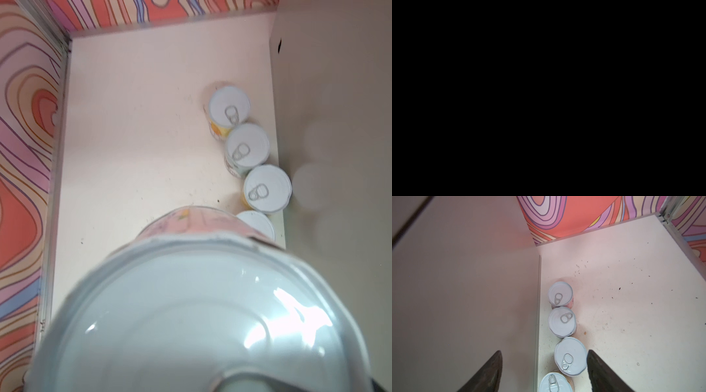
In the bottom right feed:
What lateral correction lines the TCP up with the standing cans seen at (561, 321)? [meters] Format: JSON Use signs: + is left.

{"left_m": -0.053}

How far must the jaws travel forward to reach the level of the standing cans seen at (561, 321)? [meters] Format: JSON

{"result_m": 0.165}

